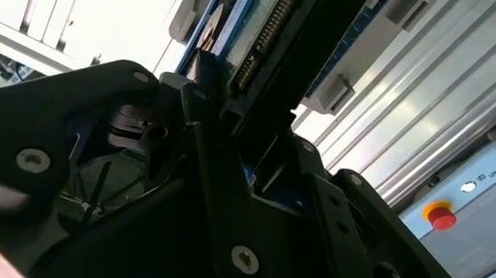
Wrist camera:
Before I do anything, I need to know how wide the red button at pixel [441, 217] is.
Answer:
Something like 28 mm.
